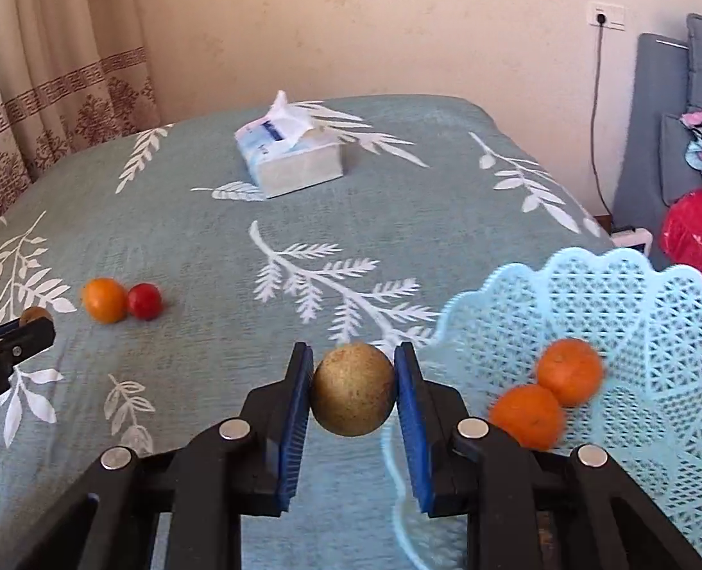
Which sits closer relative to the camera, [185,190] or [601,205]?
[185,190]

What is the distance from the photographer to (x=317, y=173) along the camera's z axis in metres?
0.408

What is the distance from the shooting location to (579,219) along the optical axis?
31.7 cm

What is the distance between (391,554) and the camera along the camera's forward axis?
0.155m

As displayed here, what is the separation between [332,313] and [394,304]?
0.045 metres

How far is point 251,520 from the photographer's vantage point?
17.2 cm

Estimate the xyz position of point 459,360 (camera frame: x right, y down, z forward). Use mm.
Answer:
(58, 41, 205)

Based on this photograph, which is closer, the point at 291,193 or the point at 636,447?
the point at 636,447

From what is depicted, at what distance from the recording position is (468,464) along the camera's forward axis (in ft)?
0.245

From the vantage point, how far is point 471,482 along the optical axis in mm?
70

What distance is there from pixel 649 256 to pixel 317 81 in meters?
1.348

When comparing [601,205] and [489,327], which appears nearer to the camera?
[489,327]

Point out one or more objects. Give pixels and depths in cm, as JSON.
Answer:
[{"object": "blue basket", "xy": [676, 350], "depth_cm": 17.7}]

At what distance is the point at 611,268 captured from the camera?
0.204 m

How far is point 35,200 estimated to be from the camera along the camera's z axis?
0.479 meters

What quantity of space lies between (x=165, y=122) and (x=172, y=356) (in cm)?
114.9

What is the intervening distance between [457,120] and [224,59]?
2.858 feet

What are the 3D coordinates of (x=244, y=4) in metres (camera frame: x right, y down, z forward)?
(-0.316, -0.818, 0.914)
